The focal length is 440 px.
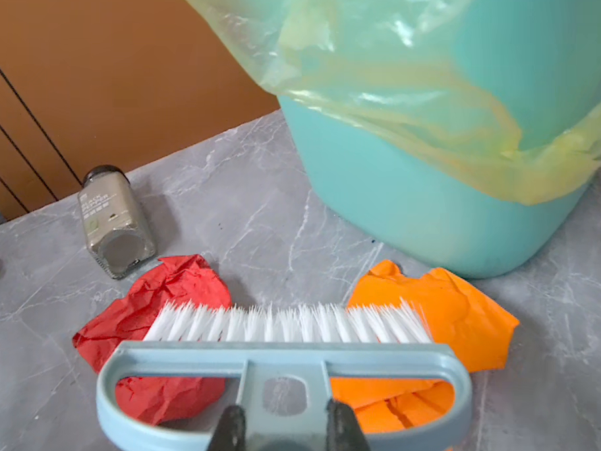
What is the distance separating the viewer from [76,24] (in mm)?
412

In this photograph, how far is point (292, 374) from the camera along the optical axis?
0.343ft

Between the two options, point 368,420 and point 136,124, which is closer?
point 368,420

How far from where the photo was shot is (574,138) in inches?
7.18

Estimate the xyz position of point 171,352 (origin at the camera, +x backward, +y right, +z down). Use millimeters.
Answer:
(-111, -32, 28)

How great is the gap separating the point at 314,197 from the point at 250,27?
21.4 cm

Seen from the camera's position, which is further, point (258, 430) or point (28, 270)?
point (28, 270)

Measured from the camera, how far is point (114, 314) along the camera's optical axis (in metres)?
0.302

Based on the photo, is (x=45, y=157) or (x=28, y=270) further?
(x=45, y=157)

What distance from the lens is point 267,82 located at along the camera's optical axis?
0.178 meters

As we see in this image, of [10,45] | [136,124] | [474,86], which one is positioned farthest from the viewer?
[136,124]

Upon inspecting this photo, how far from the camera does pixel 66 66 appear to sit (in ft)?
1.429

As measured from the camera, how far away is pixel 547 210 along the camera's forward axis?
0.248m

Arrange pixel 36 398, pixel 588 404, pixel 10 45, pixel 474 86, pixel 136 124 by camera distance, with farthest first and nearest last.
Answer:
pixel 136 124
pixel 10 45
pixel 36 398
pixel 588 404
pixel 474 86

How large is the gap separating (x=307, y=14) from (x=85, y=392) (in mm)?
281

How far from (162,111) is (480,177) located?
388mm

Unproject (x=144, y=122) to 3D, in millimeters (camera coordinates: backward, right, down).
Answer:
(-492, -178, -111)

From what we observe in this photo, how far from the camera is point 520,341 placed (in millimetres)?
257

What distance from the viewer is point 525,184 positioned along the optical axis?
0.198 meters

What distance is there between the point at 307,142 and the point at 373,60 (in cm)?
16.2

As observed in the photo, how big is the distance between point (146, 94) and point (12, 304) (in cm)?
23.1

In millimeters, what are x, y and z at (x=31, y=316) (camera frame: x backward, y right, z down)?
(-370, -222, 68)

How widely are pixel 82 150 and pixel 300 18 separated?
432 mm
